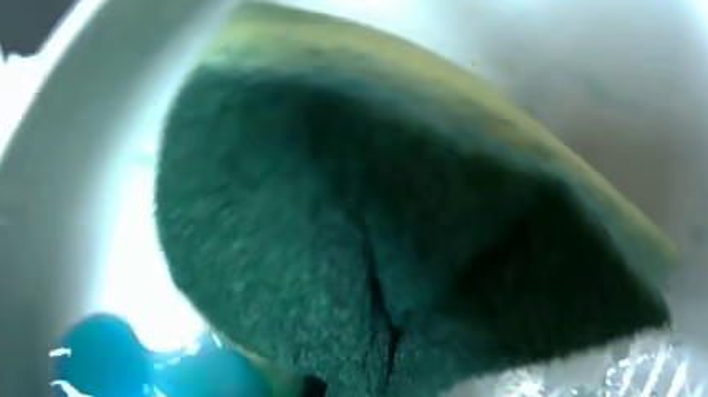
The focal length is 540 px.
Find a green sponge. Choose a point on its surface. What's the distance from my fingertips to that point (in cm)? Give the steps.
Where the fingertips would meet: pixel (361, 396), depth: about 9.5 cm
Green sponge: pixel (404, 247), depth: about 8.8 cm
Ahead = object depth - fingertip depth = 8.8 - 9.5 = -0.7 cm
Right of the fingertips: about 0.7 cm
Down from the fingertips: about -2.7 cm
Total distance = sqrt(ahead^2 + right^2 + down^2) = sqrt((-0.7)^2 + 0.7^2 + (-2.7)^2) = 2.9 cm
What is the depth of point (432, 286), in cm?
8.8
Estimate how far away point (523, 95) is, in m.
0.096
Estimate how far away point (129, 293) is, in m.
0.093
